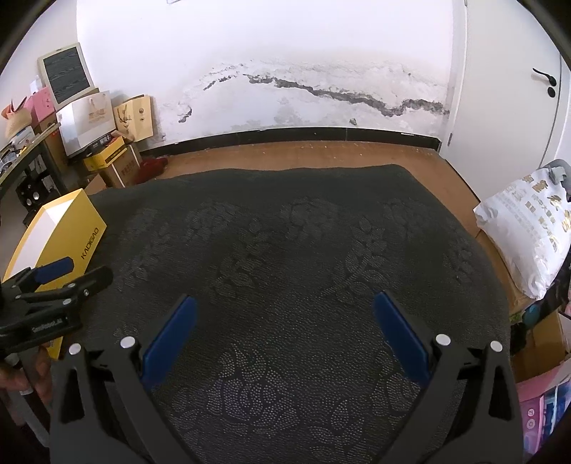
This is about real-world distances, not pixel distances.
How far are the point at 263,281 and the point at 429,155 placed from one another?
5.619 ft

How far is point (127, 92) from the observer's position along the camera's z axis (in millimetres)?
1081

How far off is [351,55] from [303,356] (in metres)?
1.554

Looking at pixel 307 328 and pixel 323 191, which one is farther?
pixel 323 191

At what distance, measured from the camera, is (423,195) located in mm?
353

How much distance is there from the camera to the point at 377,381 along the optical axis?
0.167 m

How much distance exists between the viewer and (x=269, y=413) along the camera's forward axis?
0.155 m

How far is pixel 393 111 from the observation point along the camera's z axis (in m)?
1.264

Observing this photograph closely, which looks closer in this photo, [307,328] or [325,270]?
[307,328]

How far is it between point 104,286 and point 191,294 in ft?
0.588

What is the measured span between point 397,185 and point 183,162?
150.9 cm

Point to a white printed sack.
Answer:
(524, 228)

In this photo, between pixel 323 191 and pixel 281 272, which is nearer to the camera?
pixel 281 272

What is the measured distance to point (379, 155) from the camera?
133.1 cm

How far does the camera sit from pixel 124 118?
1117mm

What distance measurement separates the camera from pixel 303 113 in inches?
53.01

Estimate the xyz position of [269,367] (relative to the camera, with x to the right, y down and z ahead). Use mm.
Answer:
(-17, 135, 189)

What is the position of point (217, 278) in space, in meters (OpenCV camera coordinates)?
(-0.088, 0.057, 0.265)
